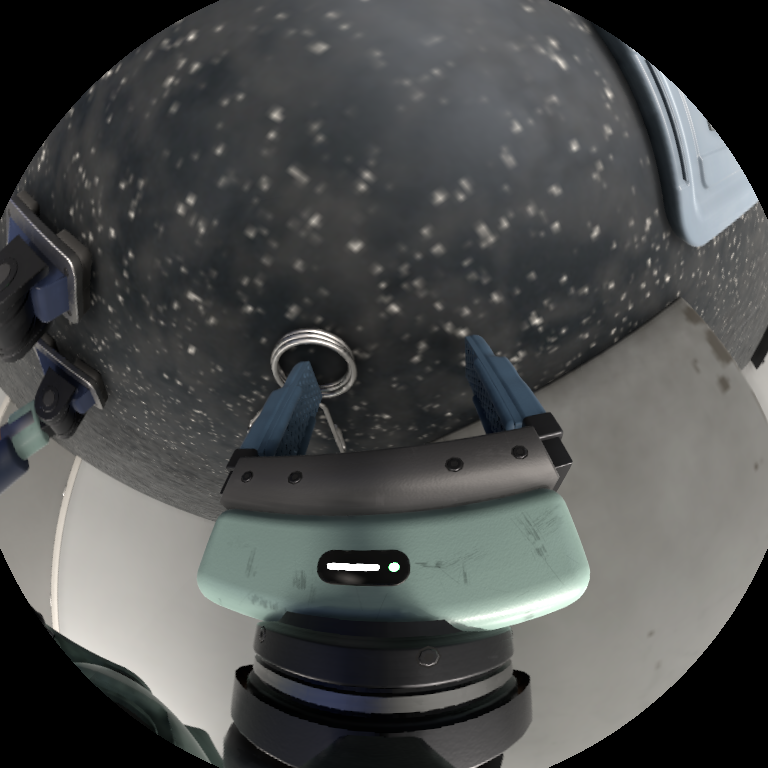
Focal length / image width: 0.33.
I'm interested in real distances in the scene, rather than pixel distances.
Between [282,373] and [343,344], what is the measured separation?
54 mm

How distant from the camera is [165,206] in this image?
2.98 inches

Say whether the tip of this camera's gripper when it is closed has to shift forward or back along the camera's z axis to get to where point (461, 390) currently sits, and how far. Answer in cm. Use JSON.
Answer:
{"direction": "forward", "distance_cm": 5.3}

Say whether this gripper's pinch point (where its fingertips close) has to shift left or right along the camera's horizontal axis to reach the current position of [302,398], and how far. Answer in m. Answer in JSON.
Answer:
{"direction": "left", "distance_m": 0.048}

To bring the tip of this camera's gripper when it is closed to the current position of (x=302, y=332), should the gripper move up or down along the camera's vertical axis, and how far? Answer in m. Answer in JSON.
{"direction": "up", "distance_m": 0.022}

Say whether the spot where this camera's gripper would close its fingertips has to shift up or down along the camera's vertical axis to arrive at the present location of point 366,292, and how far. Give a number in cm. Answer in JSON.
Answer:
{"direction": "up", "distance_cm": 4.2}

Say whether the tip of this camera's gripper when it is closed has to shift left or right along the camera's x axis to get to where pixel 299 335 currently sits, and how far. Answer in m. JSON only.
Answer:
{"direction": "left", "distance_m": 0.055}

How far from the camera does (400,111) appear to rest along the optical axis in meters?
0.061

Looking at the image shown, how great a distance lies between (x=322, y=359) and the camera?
0.573 ft

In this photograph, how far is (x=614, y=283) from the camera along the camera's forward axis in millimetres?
117

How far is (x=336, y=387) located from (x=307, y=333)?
0.053 metres

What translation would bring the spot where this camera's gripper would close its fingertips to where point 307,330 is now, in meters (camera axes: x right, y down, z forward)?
(-0.050, -0.023, -0.004)

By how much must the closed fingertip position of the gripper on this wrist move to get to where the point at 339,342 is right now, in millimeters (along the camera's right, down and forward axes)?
(-31, -16, 2)

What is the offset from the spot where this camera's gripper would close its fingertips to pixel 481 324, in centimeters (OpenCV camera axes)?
(6.1, -2.9, 0.0)

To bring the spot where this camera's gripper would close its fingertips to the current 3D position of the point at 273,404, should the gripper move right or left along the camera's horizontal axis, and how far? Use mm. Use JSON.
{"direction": "left", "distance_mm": 57}

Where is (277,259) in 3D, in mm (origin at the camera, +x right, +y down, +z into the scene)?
(-57, -67, 115)

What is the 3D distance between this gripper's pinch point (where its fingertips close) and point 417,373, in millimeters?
42

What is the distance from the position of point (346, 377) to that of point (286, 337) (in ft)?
0.171

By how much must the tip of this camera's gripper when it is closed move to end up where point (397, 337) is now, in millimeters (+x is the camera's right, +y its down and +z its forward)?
(6, -20, 8)

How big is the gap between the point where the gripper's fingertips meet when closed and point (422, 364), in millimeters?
38
